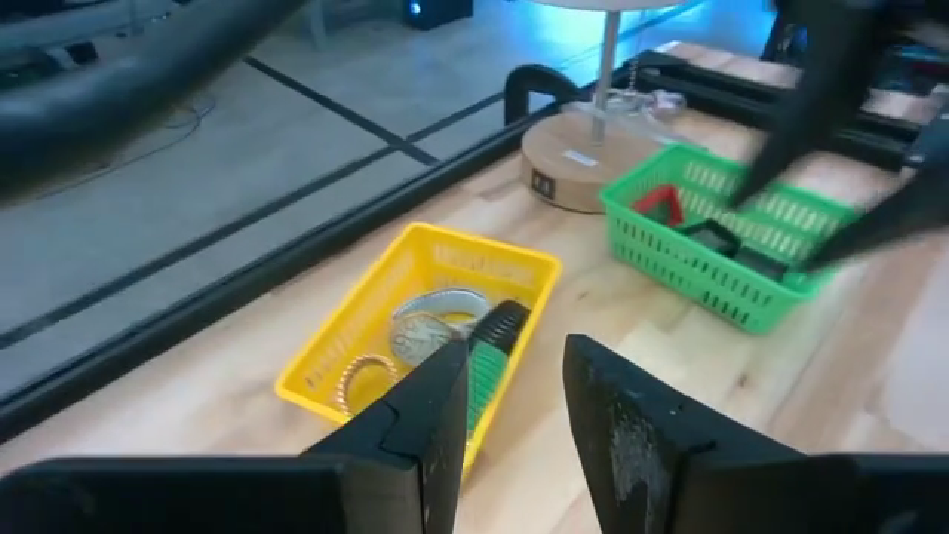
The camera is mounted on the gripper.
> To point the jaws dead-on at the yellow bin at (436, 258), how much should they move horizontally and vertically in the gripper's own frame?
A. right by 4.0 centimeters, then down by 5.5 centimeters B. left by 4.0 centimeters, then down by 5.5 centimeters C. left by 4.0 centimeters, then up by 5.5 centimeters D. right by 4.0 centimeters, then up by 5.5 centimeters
B.
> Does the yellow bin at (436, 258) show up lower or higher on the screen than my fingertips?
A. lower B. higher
B.
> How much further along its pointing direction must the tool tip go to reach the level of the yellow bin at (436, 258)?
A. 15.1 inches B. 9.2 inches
B.
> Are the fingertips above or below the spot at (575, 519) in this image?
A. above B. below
A.
